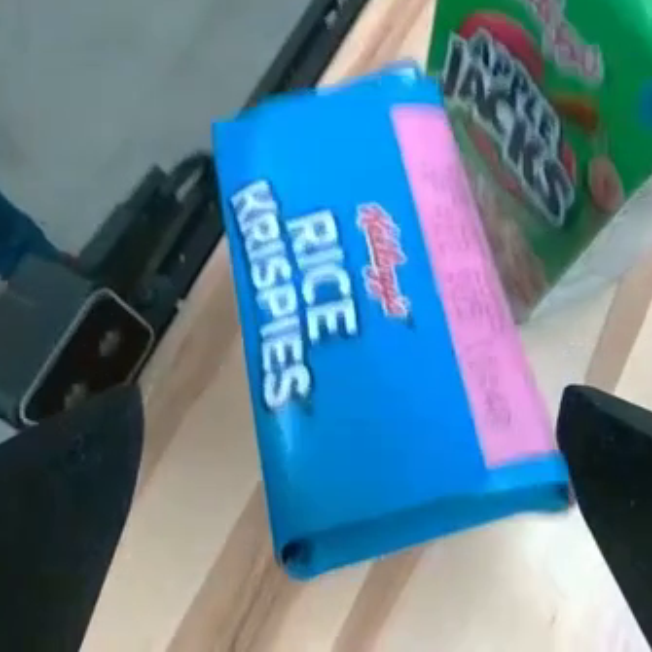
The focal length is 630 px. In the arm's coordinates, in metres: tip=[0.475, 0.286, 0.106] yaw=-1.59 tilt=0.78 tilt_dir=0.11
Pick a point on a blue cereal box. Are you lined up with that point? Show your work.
Blue cereal box: pixel (386, 322)
Going straight down, the gripper lands at: (353, 411)
Error right in the image ≈ 0.006 m
Error up in the image ≈ 0.006 m
Image right, in the arm's axes = (cos(yaw), sin(yaw)) = (cos(-1.59), sin(-1.59)) = (-0.019, -1.000)
Image up, in the arm's axes = (-sin(yaw), cos(yaw)) = (1.000, -0.019)
Move = error right * image right + error up * image up = 0.006 * (-0.019, -1.000) + 0.006 * (1.000, -0.019) = (0.006, -0.006) m
Target = tip + move = (0.475, 0.286) + (0.006, -0.006) = (0.481, 0.280) m
Distance to move = sqrt(0.006^2 + (-0.006)^2) = 0.008 m
Lined up (within 0.02 m)? 0.008 < 0.02, so yes
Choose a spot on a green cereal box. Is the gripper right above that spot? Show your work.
Green cereal box: pixel (621, 109)
Going straight down, the gripper lands at: (353, 411)
Error right in the image ≈ 0.051 m
Error up in the image ≈ 0.052 m
Image right, in the arm's axes = (cos(yaw), sin(yaw)) = (cos(-1.59), sin(-1.59)) = (-0.019, -1.000)
Image up, in the arm's axes = (-sin(yaw), cos(yaw)) = (1.000, -0.019)
Move = error right * image right + error up * image up = 0.051 * (-0.019, -1.000) + 0.052 * (1.000, -0.019) = (0.051, -0.052) m
Target = tip + move = (0.475, 0.286) + (0.051, -0.052) = (0.526, 0.234) m
Distance to move = sqrt(0.051^2 + (-0.052)^2) = 0.073 m
Lined up (within 0.02 m)? 0.073 >= 0.02, so no
